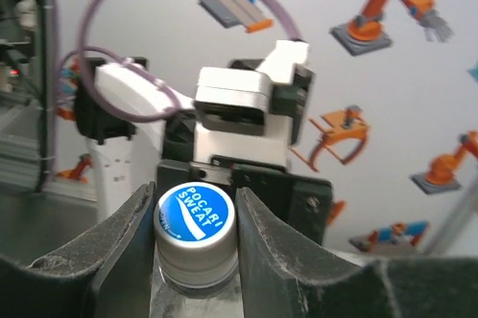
Tell me if the white cap located at column 196, row 238 is wider than 10 millimeters. (Y/N) Y
For this image, determine the depth of the white cap located at column 196, row 238. Roughly is fine. Tell me briefly. Depth: 120 millimeters.
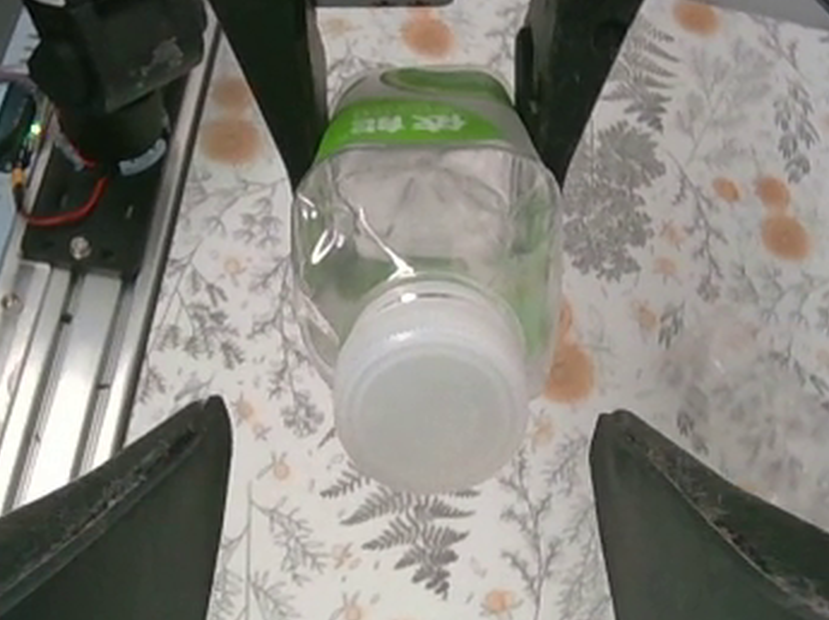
For this image, determine the depth of the bottle located at column 428, row 203. Roughly is fine. Tell me briefly. Depth: 191 millimeters.
